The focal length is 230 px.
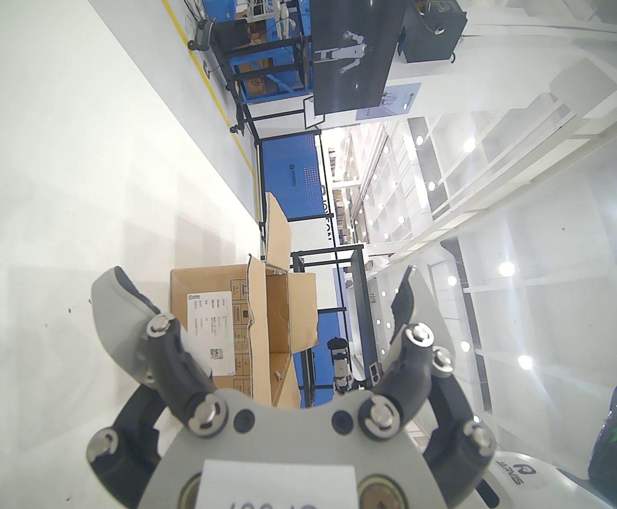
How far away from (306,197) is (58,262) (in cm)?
355.2

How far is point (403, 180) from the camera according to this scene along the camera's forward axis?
5.13m

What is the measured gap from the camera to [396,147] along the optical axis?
492.5 cm

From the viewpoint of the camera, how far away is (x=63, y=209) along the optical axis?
21.5 centimetres

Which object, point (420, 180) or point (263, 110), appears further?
point (420, 180)

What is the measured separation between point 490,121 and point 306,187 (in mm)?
3409

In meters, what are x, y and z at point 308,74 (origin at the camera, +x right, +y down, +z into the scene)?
(0.156, -2.050, 2.500)

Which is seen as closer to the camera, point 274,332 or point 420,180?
point 274,332

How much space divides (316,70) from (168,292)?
2844mm

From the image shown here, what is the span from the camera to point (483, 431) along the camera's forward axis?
0.06m

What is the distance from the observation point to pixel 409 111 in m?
3.50

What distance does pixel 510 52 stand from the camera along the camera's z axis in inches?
109.00

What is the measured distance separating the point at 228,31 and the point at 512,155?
4548 mm

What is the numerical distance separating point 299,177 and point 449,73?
2.44 meters

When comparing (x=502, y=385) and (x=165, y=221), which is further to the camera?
(x=502, y=385)

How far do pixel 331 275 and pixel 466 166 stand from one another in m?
3.45

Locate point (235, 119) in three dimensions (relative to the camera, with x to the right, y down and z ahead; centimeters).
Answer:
(-73.9, -174.4, 285.1)

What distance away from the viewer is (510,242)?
3.87 meters

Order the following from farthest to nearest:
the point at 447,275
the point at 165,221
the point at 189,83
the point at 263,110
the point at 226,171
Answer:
the point at 447,275
the point at 263,110
the point at 226,171
the point at 189,83
the point at 165,221

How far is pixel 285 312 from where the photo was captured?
651 mm

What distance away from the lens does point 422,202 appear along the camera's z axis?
488.6 centimetres

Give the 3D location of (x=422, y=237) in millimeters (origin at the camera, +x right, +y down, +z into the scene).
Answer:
(2720, -442, 4858)

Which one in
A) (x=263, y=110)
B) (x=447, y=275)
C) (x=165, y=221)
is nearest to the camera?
(x=165, y=221)
